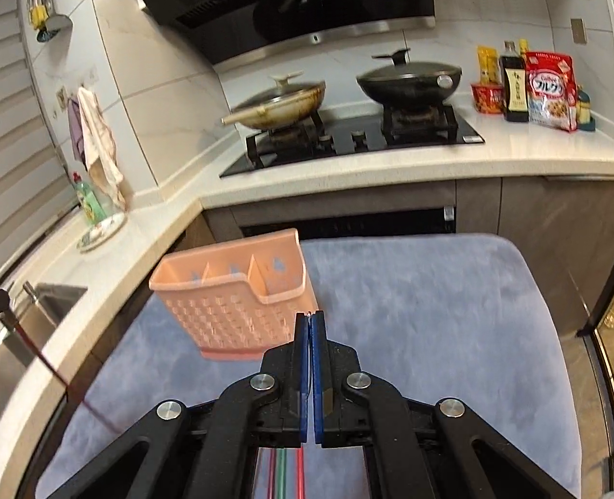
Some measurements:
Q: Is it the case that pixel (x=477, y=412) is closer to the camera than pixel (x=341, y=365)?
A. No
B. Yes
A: A
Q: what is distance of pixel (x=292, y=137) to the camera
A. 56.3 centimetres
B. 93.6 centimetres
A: B
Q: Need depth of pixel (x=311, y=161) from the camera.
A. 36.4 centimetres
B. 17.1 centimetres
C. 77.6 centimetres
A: C
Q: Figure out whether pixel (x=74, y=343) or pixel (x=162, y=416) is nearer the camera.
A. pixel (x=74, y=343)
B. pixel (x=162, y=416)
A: B
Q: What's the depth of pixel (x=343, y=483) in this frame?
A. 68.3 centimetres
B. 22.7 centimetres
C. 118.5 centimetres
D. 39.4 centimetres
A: B
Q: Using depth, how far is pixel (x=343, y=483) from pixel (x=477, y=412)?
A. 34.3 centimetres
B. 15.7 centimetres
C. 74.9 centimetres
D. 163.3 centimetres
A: B
